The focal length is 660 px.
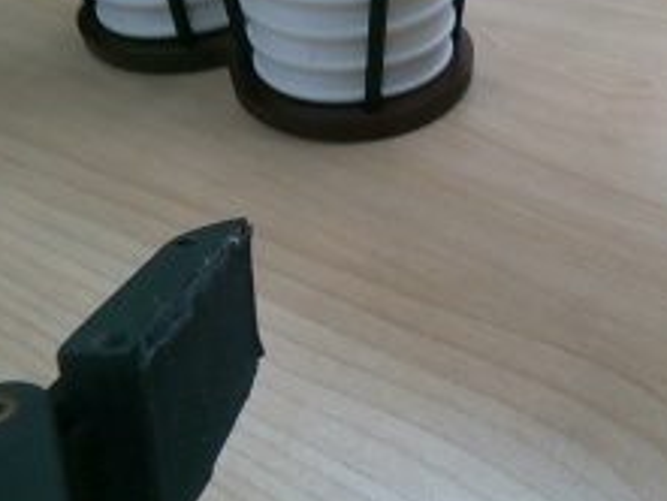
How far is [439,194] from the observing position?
0.788 ft

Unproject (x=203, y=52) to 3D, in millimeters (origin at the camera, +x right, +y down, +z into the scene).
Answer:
(-58, -91, 308)

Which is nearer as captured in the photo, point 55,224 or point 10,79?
point 55,224

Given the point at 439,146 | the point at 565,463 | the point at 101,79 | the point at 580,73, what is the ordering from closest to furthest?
the point at 565,463
the point at 439,146
the point at 580,73
the point at 101,79

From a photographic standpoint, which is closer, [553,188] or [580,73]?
[553,188]

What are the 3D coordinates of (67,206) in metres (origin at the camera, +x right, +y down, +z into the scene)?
(-0.097, -0.017, 0.260)

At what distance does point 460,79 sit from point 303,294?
0.118 metres

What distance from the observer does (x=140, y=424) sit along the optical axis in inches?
2.75

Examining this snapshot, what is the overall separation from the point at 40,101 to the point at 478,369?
23.3cm

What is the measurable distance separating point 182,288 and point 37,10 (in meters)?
0.351

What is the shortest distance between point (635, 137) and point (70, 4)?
0.305 m

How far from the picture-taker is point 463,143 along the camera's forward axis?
25.9 cm

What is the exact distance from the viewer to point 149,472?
0.233ft

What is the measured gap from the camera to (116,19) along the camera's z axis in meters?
0.313

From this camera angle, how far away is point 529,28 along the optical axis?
31.3cm

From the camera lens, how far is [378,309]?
0.685 ft

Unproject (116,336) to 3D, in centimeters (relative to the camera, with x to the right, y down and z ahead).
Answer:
(-2.2, 0.9, 7.2)

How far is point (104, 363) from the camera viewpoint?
0.069 metres

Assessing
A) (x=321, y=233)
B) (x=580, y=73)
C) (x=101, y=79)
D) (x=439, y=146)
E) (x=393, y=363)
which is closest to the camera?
(x=393, y=363)

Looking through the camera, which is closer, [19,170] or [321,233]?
[321,233]

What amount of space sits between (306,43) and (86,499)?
0.668 ft

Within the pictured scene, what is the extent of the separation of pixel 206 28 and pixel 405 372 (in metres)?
0.196

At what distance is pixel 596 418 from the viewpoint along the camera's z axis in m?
0.174
